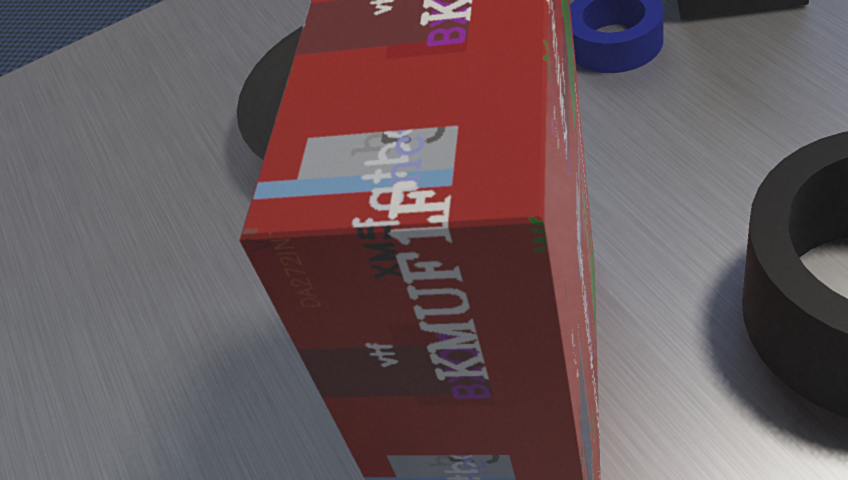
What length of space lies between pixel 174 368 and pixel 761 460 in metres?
0.24

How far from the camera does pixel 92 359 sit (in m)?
0.42

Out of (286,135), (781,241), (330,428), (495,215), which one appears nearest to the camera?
(495,215)

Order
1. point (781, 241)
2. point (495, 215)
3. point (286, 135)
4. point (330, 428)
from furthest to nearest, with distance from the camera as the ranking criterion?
1. point (330, 428)
2. point (781, 241)
3. point (286, 135)
4. point (495, 215)

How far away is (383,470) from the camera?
23.5 centimetres

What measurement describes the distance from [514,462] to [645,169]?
0.23 m

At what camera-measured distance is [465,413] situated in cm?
20.9

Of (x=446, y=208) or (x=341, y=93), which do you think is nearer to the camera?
(x=446, y=208)

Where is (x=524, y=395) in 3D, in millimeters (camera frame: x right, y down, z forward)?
(22, 34, 201)

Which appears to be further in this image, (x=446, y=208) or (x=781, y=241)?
(x=781, y=241)

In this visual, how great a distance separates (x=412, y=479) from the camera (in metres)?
0.24

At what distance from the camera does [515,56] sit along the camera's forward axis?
0.19 m

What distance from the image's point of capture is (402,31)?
0.662 ft

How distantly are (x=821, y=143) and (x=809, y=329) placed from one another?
8.2 cm

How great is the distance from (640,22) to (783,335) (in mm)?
203

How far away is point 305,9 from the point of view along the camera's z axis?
57.1 cm

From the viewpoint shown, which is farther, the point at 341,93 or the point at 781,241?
the point at 781,241

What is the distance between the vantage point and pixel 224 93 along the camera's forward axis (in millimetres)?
530

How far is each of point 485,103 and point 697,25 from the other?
34.4 centimetres

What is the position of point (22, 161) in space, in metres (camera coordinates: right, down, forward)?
(-0.228, -0.045, 0.525)

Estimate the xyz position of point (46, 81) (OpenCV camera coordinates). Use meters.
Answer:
(-0.235, -0.098, 0.575)

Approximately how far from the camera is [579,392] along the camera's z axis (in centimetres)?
23.3

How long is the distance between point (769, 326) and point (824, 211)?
6.2cm
